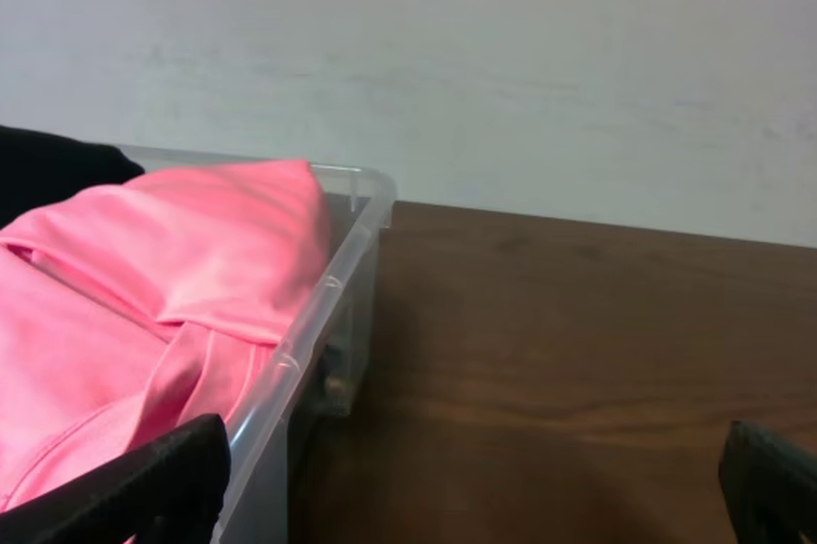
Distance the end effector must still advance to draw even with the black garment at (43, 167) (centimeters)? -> ~16.6 centimeters
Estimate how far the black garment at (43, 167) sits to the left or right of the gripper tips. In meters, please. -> left: 0.209 meters
